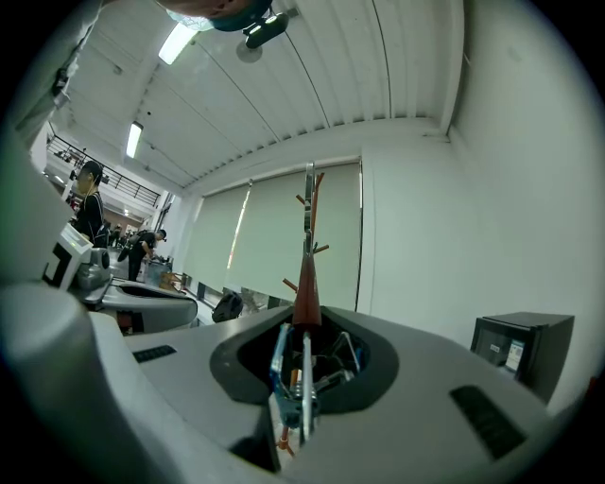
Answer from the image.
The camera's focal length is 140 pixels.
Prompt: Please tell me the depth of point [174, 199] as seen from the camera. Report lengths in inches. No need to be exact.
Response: 140 inches.

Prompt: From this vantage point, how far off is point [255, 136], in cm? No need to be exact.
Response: 175 centimetres.

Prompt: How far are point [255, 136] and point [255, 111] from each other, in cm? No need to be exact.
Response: 43 centimetres.

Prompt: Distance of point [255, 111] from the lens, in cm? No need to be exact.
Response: 135 centimetres.

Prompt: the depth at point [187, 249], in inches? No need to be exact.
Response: 113 inches.

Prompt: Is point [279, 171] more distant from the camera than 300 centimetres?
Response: No.

